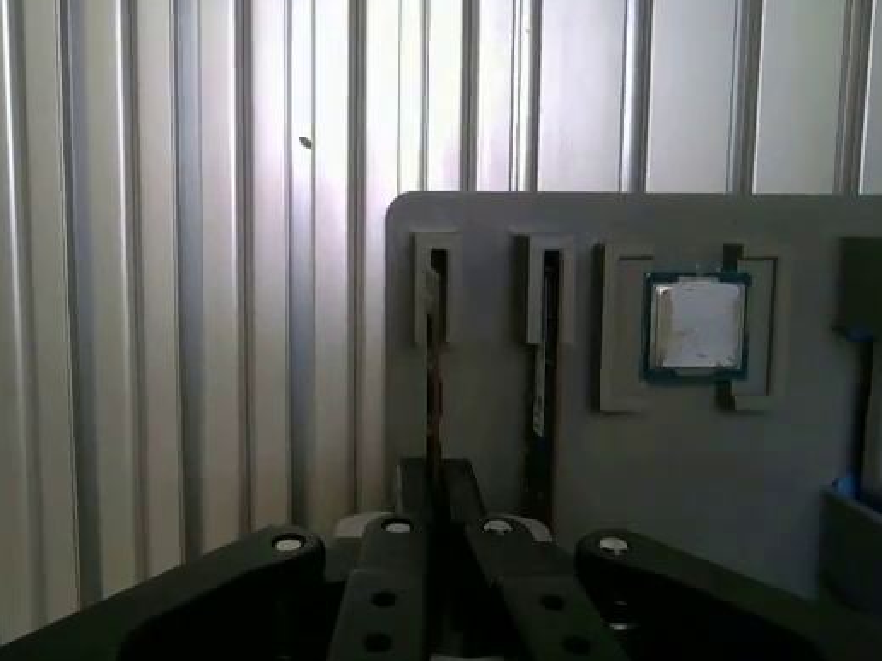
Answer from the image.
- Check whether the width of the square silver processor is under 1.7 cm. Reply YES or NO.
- NO.
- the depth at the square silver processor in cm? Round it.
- 22 cm.
